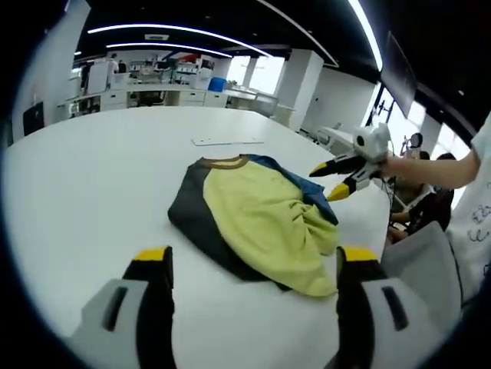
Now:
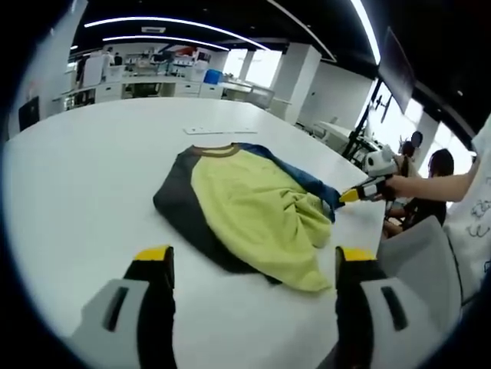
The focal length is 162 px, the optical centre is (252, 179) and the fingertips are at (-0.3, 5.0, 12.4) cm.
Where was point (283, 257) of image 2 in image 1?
[293, 265]
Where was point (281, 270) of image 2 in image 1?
[291, 278]
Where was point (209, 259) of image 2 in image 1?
[223, 268]
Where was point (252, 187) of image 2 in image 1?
[262, 198]
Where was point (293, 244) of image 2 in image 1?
[302, 252]
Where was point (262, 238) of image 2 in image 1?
[273, 248]
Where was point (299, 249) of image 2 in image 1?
[308, 258]
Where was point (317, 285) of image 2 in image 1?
[325, 291]
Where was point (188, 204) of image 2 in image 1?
[201, 217]
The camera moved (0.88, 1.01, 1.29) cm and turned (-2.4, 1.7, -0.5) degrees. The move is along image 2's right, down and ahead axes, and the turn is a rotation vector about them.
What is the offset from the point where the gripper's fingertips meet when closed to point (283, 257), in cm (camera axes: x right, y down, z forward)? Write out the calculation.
Same point in image 1: (293, 265)
Lens distortion: too large to triangulate
Estimated depth ≈ 18.8 cm
Right of the camera ≈ 3.9 cm
Down from the camera ≈ 9.9 cm
Offset = (right, down, depth) − fingertips = (3.9, 9.9, 18.8) − (-0.3, 5.0, 12.4) = (4.2, 4.9, 6.4) cm
Between the fingers? no
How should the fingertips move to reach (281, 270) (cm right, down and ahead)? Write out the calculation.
Same point in image 1: (291, 278)
Lens distortion: too large to triangulate
Estimated depth ≈ 17.6 cm
Right of the camera ≈ 3.5 cm
Down from the camera ≈ 11.3 cm
Offset = (right, down, depth) − fingertips = (3.5, 11.3, 17.6) − (-0.3, 5.0, 12.4) = (3.8, 6.3, 5.2) cm
Between the fingers? no
